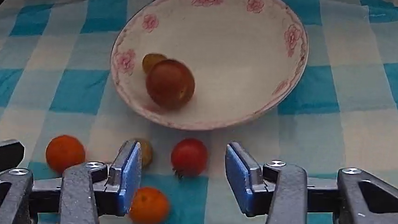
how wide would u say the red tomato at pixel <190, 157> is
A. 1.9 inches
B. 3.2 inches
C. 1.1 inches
C. 1.1 inches
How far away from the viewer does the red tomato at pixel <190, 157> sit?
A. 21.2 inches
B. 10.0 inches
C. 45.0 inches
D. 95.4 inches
B. 10.0 inches
